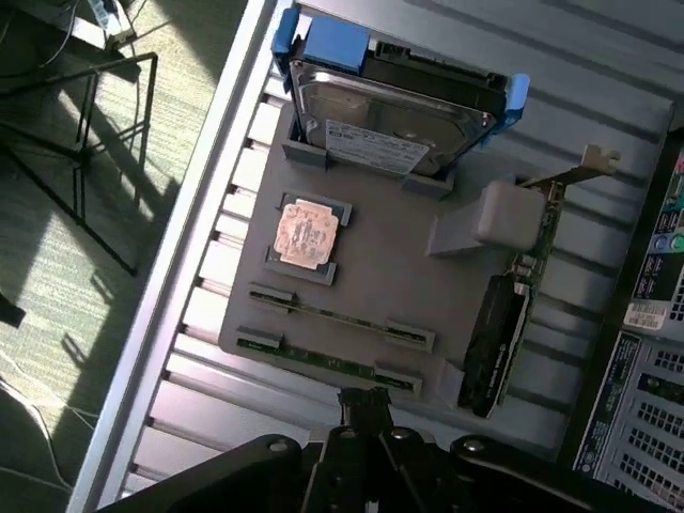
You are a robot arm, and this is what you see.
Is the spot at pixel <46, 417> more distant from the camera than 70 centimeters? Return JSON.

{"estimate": true}

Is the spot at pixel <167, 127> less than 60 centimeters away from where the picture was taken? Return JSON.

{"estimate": false}

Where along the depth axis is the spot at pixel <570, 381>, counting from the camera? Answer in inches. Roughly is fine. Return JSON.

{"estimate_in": 14}

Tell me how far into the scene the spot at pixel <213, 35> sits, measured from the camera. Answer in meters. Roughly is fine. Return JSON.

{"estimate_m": 1.17}

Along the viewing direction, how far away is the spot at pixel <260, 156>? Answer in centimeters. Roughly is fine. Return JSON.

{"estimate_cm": 34}

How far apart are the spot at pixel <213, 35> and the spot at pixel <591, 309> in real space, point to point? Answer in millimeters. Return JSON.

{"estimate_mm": 1204}

